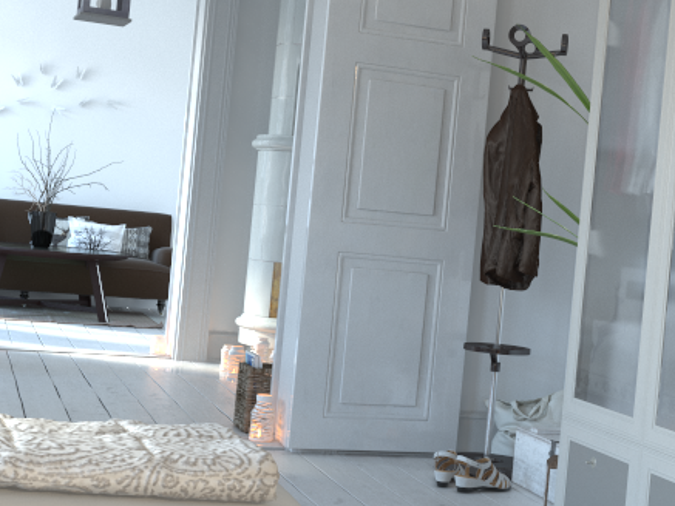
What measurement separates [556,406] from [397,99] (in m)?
1.34

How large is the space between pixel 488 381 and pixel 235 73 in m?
3.39

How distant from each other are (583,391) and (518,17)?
188cm

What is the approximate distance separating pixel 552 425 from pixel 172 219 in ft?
24.0

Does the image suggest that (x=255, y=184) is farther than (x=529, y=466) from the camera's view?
Yes

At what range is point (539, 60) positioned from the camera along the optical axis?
5459mm

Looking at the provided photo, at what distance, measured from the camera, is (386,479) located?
15.8 feet

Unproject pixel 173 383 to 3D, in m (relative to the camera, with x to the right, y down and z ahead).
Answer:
(-0.81, 0.65, 7.04)

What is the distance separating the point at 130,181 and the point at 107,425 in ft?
34.3

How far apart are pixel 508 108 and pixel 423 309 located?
2.80ft

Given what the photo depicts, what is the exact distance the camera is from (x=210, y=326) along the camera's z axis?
325 inches

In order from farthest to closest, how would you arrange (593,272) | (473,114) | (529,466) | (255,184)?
1. (255,184)
2. (593,272)
3. (473,114)
4. (529,466)

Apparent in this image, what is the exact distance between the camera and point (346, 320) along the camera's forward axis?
522cm

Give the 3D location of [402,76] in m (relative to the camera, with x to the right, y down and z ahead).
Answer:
(0.25, -0.68, 5.24)

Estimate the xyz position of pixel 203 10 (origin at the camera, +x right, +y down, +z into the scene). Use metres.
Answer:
(-0.78, -1.43, 8.20)

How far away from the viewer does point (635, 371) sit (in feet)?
19.1

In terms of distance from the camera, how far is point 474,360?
544cm

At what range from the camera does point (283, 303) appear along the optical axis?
18.1ft

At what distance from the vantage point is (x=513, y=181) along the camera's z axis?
495cm

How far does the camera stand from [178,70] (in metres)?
12.1

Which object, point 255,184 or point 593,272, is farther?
point 255,184

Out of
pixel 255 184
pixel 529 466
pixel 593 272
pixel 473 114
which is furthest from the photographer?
pixel 255 184

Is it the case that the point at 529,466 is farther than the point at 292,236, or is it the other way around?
the point at 292,236
